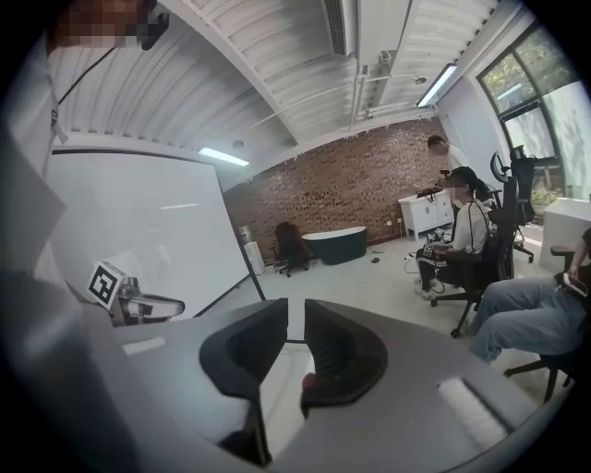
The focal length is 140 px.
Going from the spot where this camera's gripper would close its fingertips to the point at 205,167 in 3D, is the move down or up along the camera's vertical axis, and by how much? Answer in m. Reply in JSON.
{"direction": "up", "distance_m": 0.507}

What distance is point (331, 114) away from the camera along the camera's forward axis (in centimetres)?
222.4

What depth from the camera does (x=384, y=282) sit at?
1.52m

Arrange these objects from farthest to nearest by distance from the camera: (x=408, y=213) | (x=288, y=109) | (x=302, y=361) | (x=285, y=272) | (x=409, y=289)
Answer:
(x=285, y=272)
(x=408, y=213)
(x=288, y=109)
(x=409, y=289)
(x=302, y=361)

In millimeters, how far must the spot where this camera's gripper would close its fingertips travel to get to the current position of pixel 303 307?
1782

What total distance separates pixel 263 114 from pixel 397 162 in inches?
105.20

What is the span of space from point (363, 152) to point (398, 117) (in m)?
1.18

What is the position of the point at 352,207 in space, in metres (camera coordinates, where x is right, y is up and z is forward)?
(1.172, 0.526, 2.790)

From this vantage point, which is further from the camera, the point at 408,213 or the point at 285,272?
the point at 285,272

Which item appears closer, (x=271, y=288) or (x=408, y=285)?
(x=408, y=285)

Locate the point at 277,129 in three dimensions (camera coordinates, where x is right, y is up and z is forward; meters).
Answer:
(-0.364, 1.997, 2.354)

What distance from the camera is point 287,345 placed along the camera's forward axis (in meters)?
1.11

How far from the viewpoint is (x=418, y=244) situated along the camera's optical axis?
2.00m

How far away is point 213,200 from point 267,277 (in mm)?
2515

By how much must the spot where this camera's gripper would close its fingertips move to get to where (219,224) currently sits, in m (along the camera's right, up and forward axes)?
(-0.500, 0.109, 0.748)

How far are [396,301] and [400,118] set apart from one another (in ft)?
11.23

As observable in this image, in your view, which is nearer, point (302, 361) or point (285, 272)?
point (302, 361)

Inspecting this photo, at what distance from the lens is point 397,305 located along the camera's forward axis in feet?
3.61

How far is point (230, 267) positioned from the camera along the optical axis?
0.85 metres

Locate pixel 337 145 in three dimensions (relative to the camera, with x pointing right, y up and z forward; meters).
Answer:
(0.861, 1.818, 2.590)

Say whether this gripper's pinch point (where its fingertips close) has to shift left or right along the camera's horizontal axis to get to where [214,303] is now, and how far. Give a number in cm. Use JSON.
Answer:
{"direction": "left", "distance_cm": 44.9}

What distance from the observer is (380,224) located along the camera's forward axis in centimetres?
268.7

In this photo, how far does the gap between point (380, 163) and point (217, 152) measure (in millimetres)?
2984

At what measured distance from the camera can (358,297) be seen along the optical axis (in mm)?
1452

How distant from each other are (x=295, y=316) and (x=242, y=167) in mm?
3474

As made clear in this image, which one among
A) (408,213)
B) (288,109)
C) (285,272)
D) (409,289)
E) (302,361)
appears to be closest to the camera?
(302,361)

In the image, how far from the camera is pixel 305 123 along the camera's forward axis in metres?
2.36
